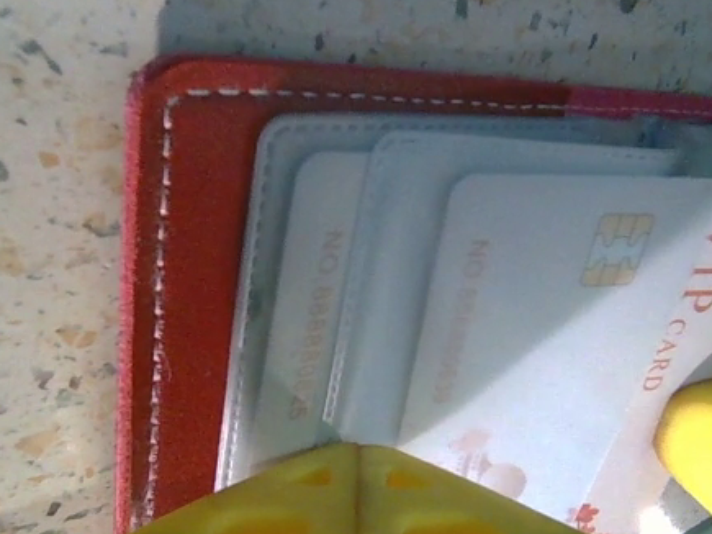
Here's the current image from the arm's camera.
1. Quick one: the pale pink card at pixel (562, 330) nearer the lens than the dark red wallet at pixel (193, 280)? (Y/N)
N.
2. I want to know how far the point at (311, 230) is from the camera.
7.2 cm.
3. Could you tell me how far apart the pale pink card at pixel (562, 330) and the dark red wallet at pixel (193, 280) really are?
5.3 cm.
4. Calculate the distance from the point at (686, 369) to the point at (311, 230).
7.1 cm.
